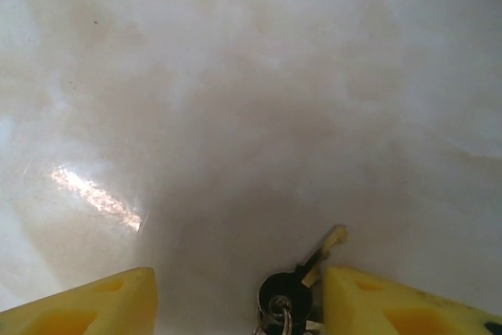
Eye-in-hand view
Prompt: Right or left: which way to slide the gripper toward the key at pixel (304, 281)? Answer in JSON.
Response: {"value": "right"}

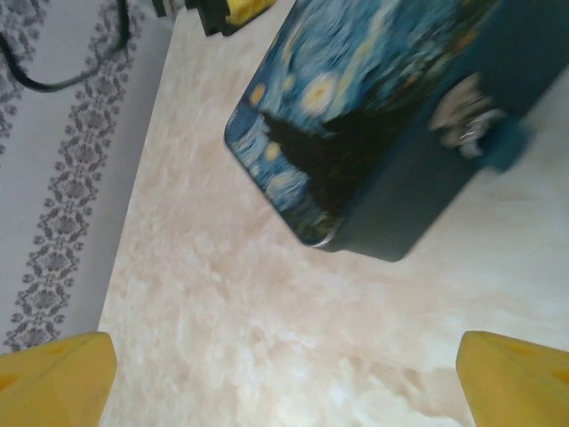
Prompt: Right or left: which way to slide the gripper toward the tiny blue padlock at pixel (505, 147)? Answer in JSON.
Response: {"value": "right"}

